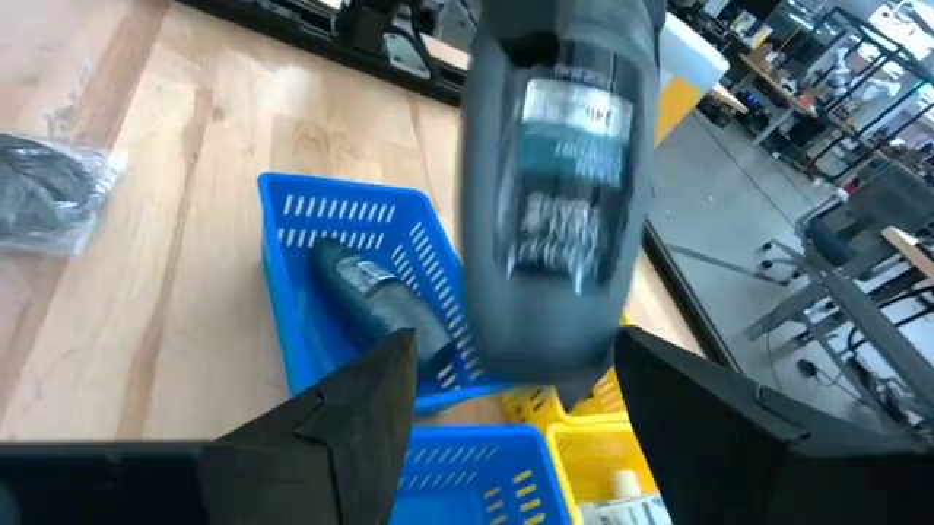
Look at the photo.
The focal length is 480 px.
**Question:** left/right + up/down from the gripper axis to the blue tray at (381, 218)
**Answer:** Left: 7.2 centimetres, then down: 2.9 centimetres.

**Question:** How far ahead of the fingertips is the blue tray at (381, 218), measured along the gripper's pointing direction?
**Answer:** 21.9 centimetres.

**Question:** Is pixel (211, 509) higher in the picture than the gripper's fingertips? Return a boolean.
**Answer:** False.

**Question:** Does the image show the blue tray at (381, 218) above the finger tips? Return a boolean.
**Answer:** True.

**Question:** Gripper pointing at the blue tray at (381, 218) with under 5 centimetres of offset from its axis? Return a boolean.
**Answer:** False

